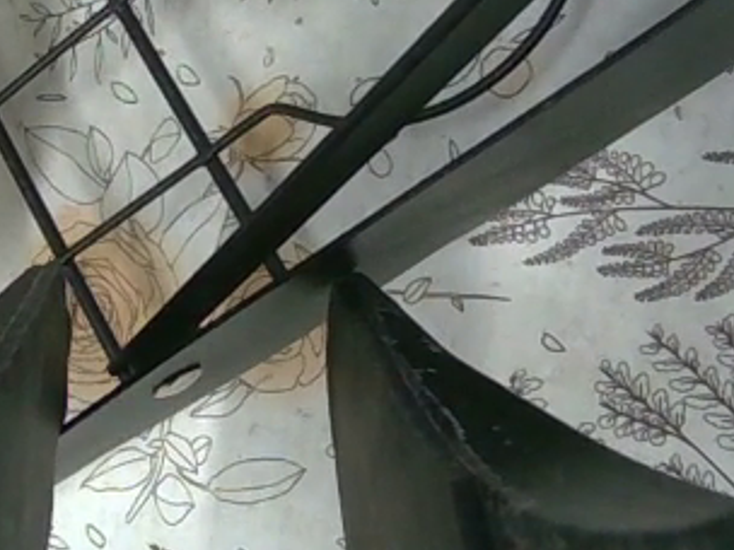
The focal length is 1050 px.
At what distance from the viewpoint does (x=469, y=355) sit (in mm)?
195

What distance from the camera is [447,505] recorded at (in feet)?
0.23

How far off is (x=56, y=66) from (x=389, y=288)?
90mm

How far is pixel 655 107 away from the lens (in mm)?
166

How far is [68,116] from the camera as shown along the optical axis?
22.1 centimetres

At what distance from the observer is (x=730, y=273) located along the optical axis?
7.14 inches

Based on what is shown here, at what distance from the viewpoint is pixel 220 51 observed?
20.9cm

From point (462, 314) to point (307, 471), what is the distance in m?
0.04

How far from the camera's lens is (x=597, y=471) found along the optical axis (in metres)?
0.08

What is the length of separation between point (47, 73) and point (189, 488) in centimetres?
9.5

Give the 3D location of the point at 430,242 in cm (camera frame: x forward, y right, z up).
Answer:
(18.7, 1.0, 0.6)

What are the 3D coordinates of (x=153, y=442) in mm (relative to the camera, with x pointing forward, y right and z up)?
(215, -44, -34)

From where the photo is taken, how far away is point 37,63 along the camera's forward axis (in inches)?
8.50

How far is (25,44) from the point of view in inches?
8.83

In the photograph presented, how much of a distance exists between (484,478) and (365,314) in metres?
0.05

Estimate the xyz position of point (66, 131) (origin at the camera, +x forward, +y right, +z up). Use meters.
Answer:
(0.221, -0.066, 0.031)
